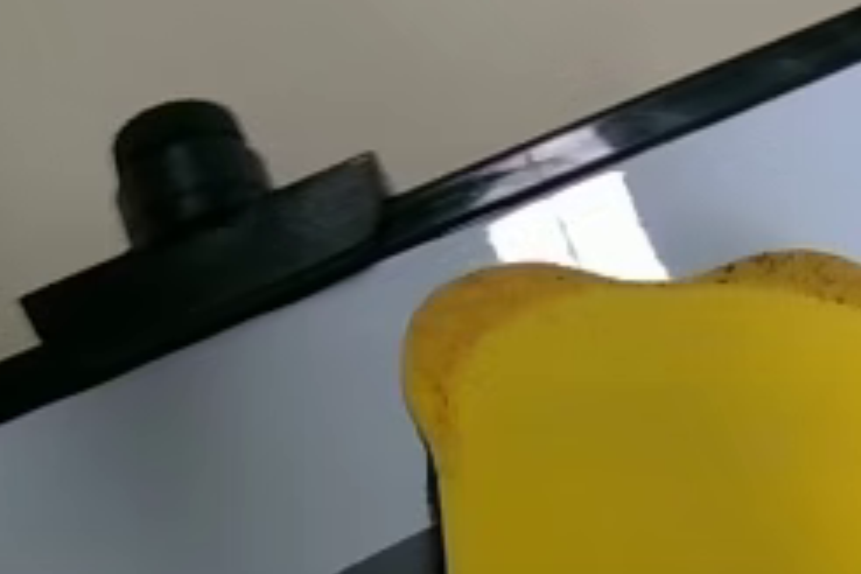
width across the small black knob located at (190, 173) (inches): 0.5
